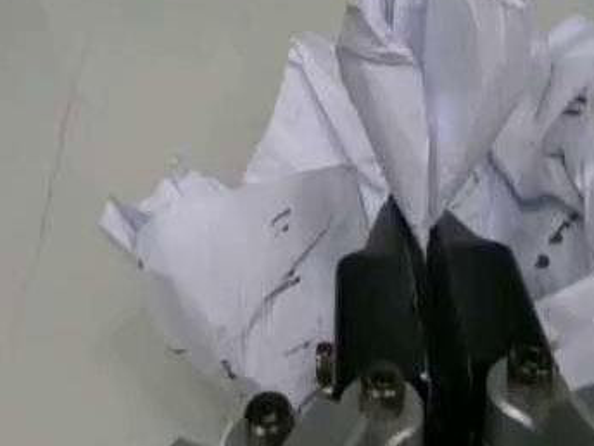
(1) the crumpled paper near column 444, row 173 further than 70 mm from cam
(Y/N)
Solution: Y
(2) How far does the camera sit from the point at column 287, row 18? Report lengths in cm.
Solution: Estimated at 27.3 cm.
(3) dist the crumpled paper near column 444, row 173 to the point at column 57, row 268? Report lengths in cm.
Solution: About 14.1 cm.
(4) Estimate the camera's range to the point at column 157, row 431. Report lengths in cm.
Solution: The point at column 157, row 431 sits about 15.5 cm away.
